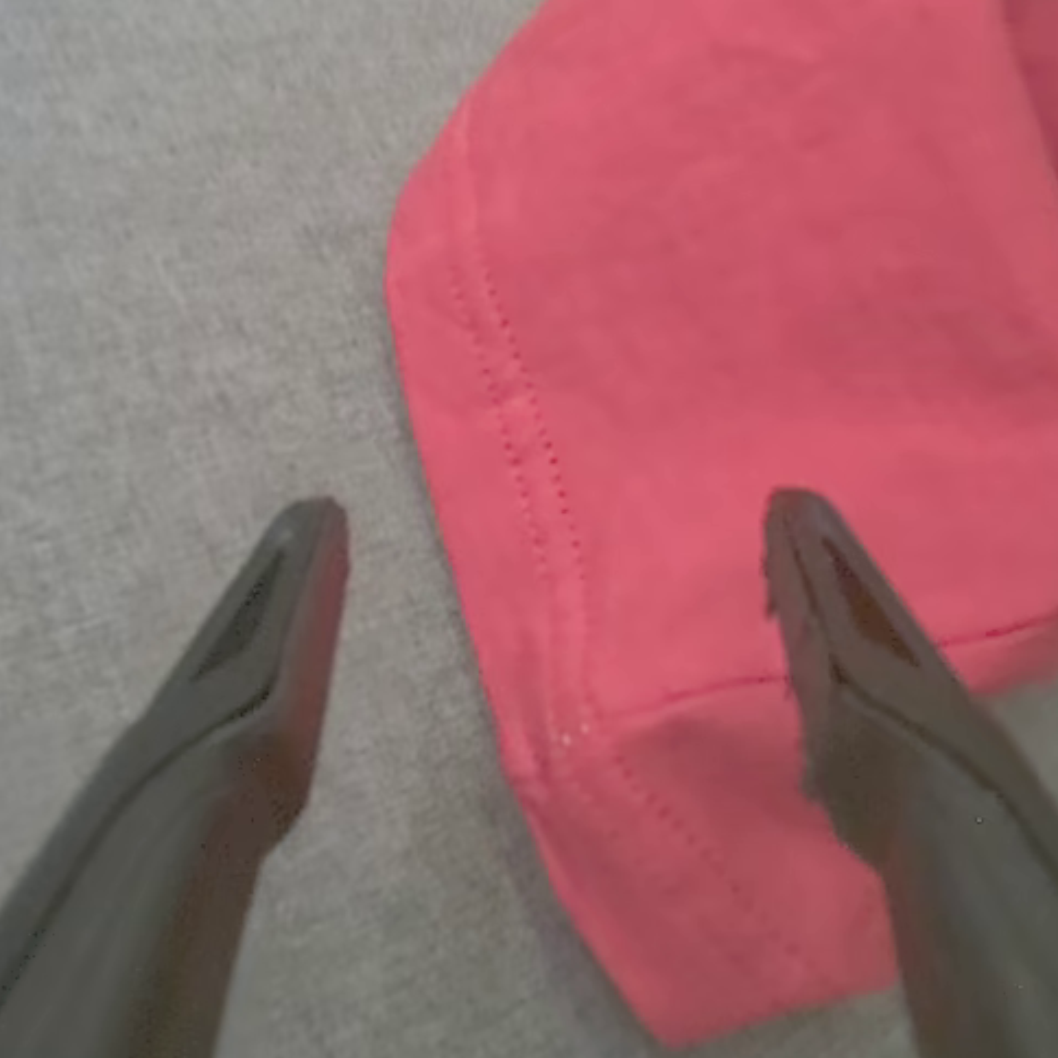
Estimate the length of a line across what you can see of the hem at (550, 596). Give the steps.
Real size: about 11.3 cm
Edges: (396, 209), (723, 1031)
Size in the image = sqrt((723 - 396)^2 + (1031 - 209)^2) = 885 px
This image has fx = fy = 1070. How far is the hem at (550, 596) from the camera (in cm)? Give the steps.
Distance = focal length * real size / size in the image = 1070 * 11.3 / 885 = 13.7 cm
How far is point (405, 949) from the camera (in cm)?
11.8
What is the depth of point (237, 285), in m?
0.16
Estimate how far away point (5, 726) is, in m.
0.12
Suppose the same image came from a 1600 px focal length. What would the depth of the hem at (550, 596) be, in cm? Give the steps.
Distance = focal length * real size / size in the image = 1600 * 11.3 / 885 = 20.4 cm
